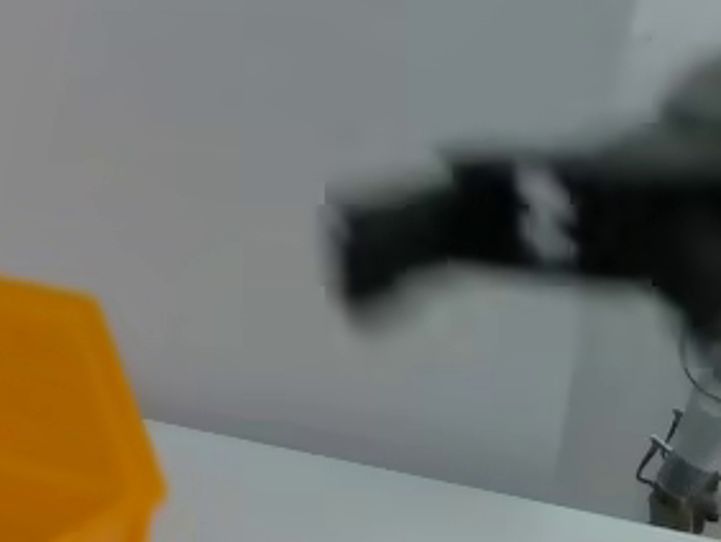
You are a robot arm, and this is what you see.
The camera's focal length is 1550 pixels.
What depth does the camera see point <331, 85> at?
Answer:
Approximately 834 millimeters.
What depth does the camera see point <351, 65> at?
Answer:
Approximately 832 millimeters.
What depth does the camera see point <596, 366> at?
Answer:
Approximately 2338 millimeters.
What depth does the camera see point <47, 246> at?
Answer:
Approximately 869 millimeters.
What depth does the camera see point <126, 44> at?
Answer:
Approximately 848 millimeters.
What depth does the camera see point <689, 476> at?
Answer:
Approximately 2038 millimeters.
